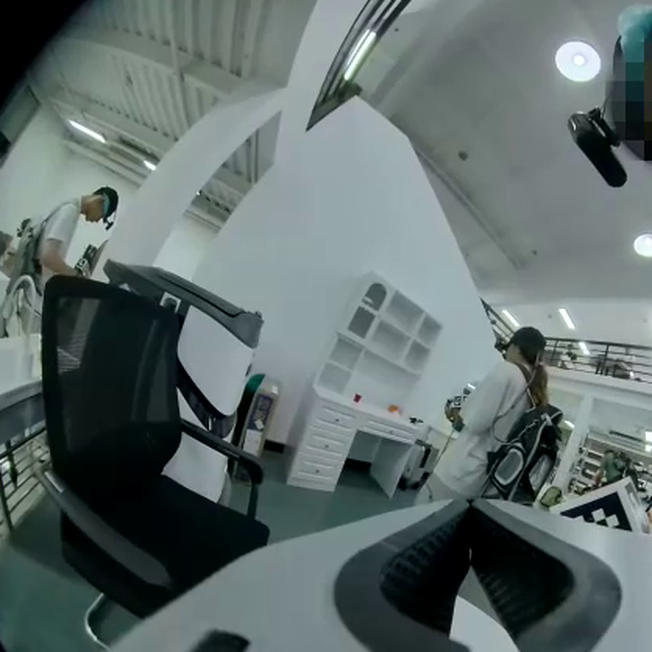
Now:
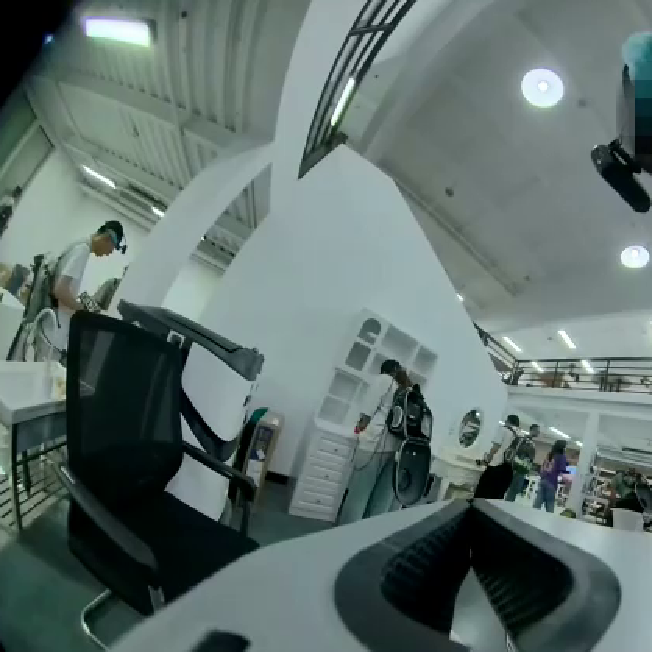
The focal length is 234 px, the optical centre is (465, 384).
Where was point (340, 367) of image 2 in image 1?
[342, 332]
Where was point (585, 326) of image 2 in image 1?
[587, 308]
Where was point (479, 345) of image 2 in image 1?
[485, 319]
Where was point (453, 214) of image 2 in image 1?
[464, 179]
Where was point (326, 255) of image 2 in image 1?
[332, 212]
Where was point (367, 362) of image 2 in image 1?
[370, 329]
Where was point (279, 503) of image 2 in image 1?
[277, 472]
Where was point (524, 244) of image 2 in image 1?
[536, 217]
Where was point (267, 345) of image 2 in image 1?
[265, 307]
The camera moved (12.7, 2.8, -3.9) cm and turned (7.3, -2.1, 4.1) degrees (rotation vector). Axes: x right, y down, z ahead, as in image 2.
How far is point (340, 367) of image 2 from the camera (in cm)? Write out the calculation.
Match in image 1: (342, 332)
Lens distortion: too large to triangulate
Depth by eye ≈ 196.5 cm
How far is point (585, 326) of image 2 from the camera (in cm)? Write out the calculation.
Match in image 1: (587, 308)
Lens distortion: too large to triangulate
Depth by eye ≈ 644.5 cm
